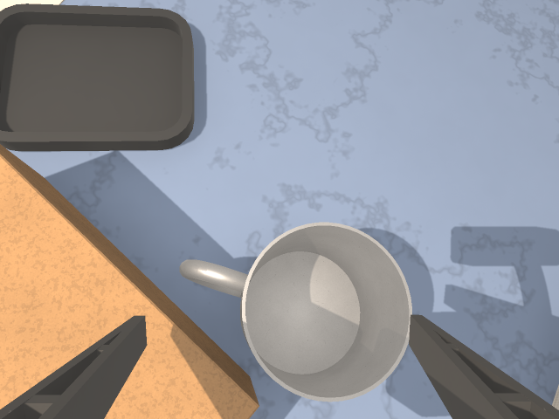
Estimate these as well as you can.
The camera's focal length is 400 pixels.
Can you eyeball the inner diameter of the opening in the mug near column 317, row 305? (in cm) 8 cm
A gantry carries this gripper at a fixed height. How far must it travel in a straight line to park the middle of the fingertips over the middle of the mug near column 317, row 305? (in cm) 3 cm
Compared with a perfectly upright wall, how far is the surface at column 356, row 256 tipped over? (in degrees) 1 deg
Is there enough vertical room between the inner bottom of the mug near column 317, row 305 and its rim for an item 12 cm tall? no
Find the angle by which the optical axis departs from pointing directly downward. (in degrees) 17 deg
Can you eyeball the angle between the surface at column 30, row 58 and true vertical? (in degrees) 90 deg
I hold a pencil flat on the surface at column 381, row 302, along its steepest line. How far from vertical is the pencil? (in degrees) 1 deg
